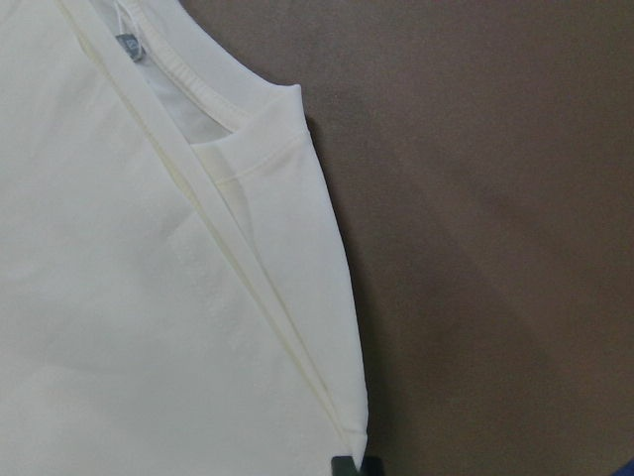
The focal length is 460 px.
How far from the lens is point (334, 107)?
20.8cm

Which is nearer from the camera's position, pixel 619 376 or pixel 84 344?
pixel 619 376

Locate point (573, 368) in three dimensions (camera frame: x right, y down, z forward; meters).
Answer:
(0.099, 0.051, 0.178)

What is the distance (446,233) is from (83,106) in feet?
0.625

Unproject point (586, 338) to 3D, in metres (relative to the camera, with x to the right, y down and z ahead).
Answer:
(0.104, 0.040, 0.178)

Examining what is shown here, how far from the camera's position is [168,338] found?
21.3cm

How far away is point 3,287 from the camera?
0.774 ft

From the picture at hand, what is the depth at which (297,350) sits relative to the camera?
7.55 inches

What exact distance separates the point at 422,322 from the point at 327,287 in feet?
0.139

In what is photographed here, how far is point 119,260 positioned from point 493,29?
201 mm

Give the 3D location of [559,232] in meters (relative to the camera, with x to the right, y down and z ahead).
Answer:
(0.096, -0.002, 0.183)

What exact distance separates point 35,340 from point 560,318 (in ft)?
0.796

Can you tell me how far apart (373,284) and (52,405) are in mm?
168

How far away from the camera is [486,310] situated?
18.6 centimetres

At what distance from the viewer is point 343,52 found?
0.210 m

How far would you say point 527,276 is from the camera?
0.184 m

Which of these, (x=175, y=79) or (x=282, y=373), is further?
(x=175, y=79)

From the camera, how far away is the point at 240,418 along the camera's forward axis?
20.1 centimetres

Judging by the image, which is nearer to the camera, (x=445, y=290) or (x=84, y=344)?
(x=445, y=290)

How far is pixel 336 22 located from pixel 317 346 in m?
0.146

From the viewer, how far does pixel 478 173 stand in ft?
0.630
